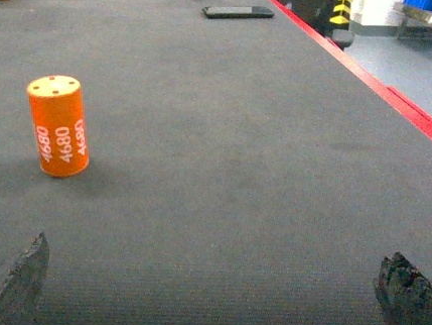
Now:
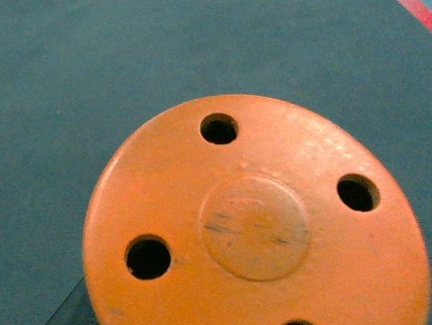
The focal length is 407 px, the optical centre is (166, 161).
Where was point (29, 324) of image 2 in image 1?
out of view
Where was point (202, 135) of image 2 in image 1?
moved
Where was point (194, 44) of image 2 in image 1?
[164, 59]
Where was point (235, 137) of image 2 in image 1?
moved
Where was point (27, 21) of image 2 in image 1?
[29, 35]
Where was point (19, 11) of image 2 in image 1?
[23, 29]
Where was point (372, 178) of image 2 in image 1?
moved
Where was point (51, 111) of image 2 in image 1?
hidden
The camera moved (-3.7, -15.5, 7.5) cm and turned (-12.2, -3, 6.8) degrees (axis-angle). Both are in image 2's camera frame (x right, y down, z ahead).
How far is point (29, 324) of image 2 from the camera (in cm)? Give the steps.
Match in image 1: out of view, so can't triangulate
Estimated depth ≈ 28.9 cm
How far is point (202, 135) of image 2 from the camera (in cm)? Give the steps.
Match in image 1: it moved, so can't triangulate
Estimated depth ≈ 7.8 cm
